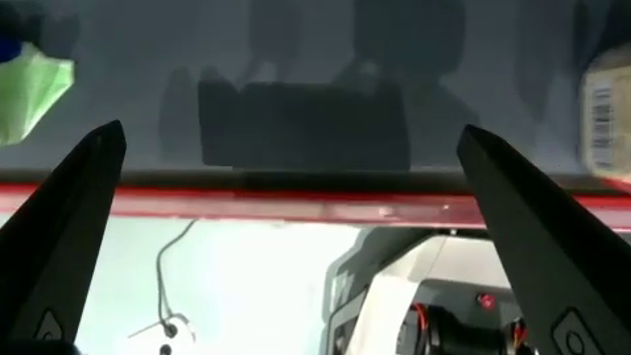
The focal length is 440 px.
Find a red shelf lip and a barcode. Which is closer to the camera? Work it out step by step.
Red shelf lip: pixel (630, 214), depth: about 17.2 cm
Barcode: pixel (601, 93), depth: about 14.8 cm
Compare the depths: 14.8 < 17.2
Closer: barcode
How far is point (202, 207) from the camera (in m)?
0.20
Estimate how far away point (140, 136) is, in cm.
19.8
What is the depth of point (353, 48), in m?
0.18
